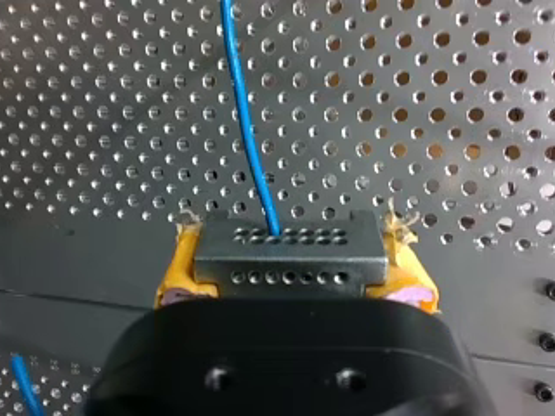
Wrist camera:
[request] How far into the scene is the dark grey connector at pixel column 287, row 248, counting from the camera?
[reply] 115 mm
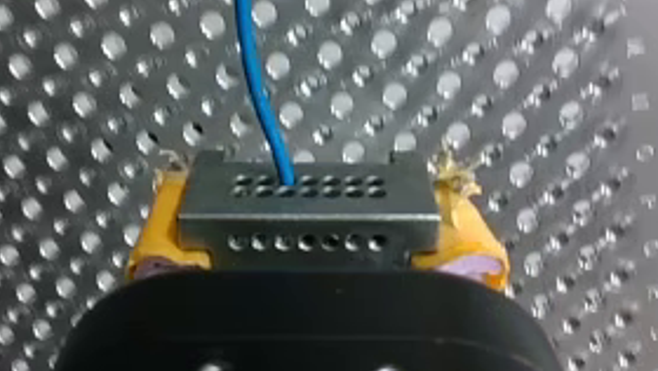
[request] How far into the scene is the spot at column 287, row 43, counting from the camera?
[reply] 256 mm
